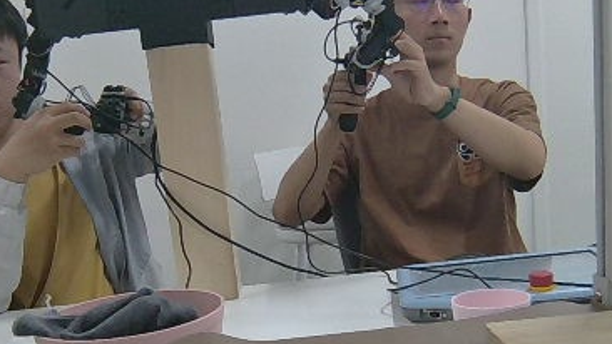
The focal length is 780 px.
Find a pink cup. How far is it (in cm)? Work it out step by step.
Position in the image: (480, 296)
Endpoints: (453, 306), (530, 295)
Span in pixels = √((530 - 453)² + (306 - 295)²) = 78 px
Actual span ≈ 7.5 cm
Depth = focal length · actual span / span in pixels = 780 · 7.5 / 78 = 75.0 cm
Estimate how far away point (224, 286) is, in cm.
122.8
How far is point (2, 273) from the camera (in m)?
1.269
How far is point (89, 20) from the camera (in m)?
1.149
